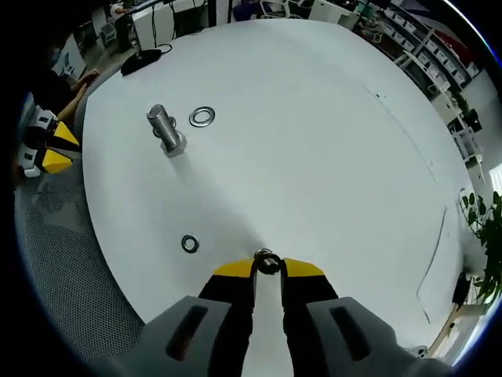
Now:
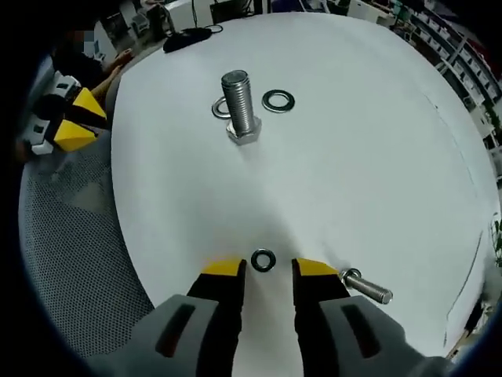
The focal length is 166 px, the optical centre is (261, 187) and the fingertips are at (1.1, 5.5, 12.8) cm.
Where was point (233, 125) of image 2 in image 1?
[164, 142]
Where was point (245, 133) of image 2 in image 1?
[173, 148]
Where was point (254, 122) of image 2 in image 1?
[179, 138]
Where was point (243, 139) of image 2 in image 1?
[173, 152]
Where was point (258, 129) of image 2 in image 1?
[183, 143]
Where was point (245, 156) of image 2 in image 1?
[175, 166]
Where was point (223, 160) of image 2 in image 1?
[161, 171]
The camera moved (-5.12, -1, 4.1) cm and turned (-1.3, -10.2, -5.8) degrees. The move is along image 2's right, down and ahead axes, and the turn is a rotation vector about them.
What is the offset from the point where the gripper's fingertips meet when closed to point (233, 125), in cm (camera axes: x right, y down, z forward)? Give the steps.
In image 1: (164, 142)
Lens distortion: too large to triangulate
Depth ≈ 13.9 cm
Right of the camera ≈ -2.6 cm
Down from the camera ≈ -5.6 cm
From the fingertips = (right, down, depth) - fingertips = (-2.6, -5.6, 13.9) - (1.1, 5.5, 12.8) = (-3.7, -11.1, 1.1) cm
Between the fingers? no
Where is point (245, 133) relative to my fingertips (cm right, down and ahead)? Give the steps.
In image 1: (173, 148)
Lens distortion: too large to triangulate
Depth ≈ 14.2 cm
Right of the camera ≈ -1.5 cm
Down from the camera ≈ -4.8 cm
From the fingertips = (right, down, depth) - fingertips = (-1.5, -4.8, 14.2) - (1.1, 5.5, 12.8) = (-2.6, -10.3, 1.4) cm
Between the fingers? no
